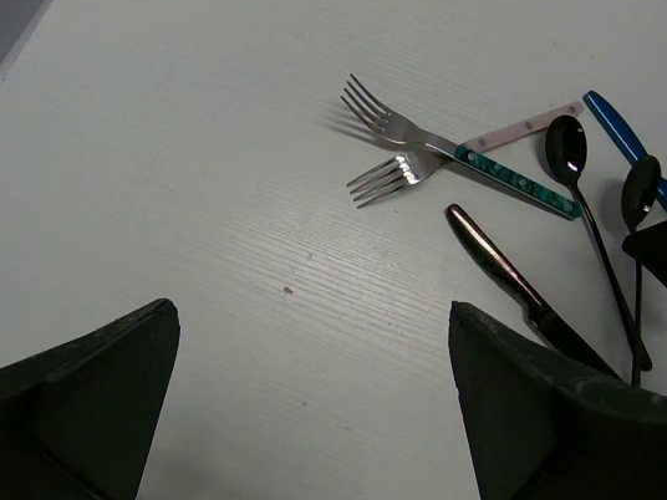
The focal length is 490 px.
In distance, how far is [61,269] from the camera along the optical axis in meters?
0.331

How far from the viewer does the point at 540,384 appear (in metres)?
0.083

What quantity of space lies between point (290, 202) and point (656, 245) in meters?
0.263

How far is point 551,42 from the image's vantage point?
16.73 inches

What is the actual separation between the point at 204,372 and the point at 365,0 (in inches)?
12.66

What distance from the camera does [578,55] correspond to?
0.426 metres

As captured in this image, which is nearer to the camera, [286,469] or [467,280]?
[286,469]

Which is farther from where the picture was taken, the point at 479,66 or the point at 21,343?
the point at 479,66

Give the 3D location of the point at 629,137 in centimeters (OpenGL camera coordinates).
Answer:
(25.0, 9.5, -41.2)

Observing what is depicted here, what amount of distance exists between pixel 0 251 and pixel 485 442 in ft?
1.122

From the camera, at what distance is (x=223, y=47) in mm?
380

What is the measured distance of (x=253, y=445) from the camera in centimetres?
32.6

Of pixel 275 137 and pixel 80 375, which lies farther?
pixel 275 137

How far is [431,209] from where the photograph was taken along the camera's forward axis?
0.378m

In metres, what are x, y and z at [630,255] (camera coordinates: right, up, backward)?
(0.225, -0.004, -0.369)

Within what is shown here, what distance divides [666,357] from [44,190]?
1.590 feet

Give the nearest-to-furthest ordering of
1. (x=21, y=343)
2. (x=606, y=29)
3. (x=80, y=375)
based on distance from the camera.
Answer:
1. (x=80, y=375)
2. (x=21, y=343)
3. (x=606, y=29)

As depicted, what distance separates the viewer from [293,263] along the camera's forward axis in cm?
35.4

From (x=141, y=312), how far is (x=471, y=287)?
0.287 metres

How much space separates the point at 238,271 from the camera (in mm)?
348

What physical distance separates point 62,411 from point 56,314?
27.6 centimetres

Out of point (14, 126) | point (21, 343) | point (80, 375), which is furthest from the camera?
point (14, 126)

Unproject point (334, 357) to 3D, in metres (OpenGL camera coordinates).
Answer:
(0.001, -0.076, -0.345)
